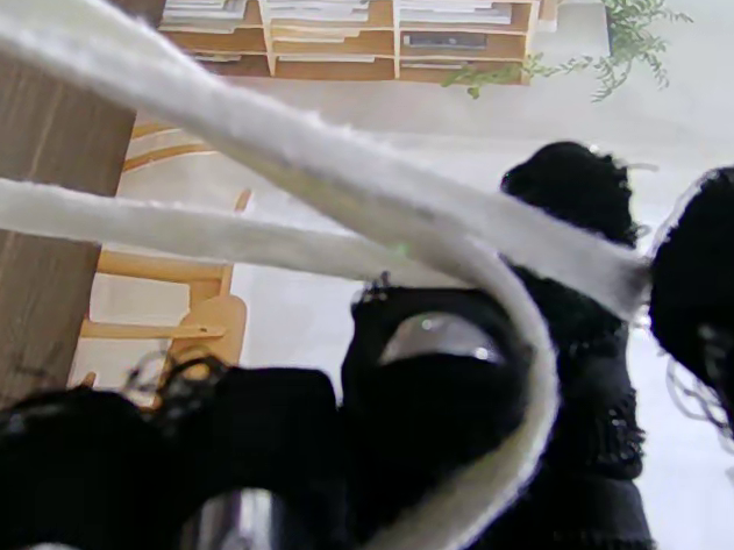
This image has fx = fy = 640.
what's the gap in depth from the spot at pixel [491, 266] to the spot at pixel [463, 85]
Approximately 19.6 inches
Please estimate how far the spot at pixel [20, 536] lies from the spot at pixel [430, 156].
Approximately 19.8 inches
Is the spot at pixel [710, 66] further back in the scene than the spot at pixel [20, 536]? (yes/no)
Yes
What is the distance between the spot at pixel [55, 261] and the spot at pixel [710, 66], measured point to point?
Approximately 22.3 inches
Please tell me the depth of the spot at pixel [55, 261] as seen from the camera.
Approximately 16.4 inches
